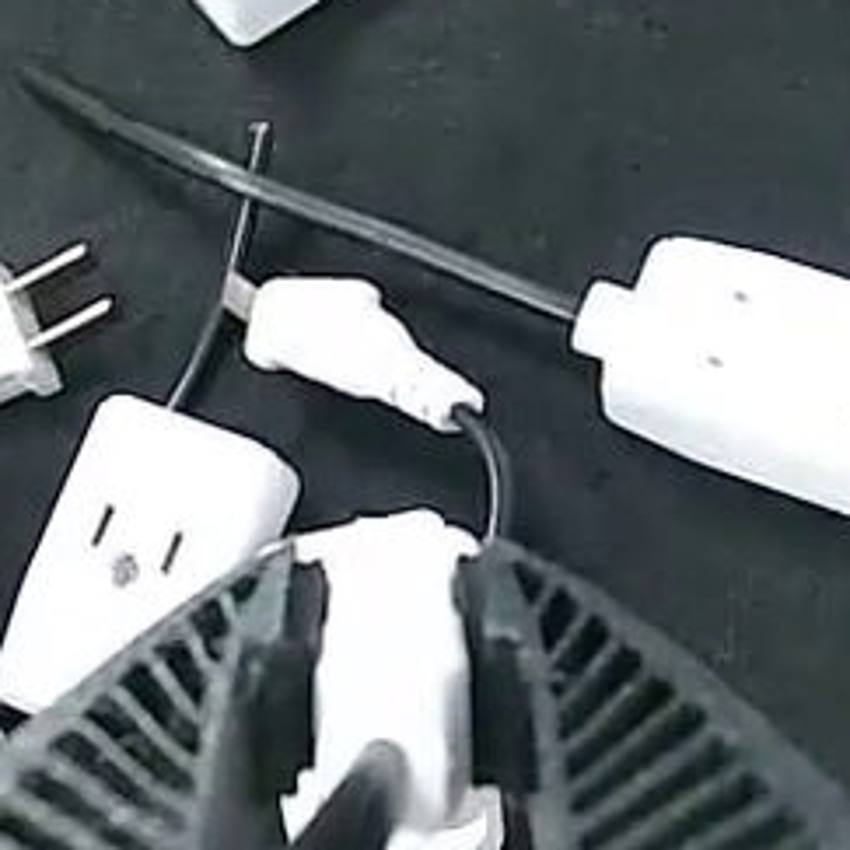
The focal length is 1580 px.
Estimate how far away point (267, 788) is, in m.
0.116
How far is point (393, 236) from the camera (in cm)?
26.2
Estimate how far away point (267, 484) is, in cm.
23.2
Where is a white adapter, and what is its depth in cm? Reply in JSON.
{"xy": [792, 376], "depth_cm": 22.5}
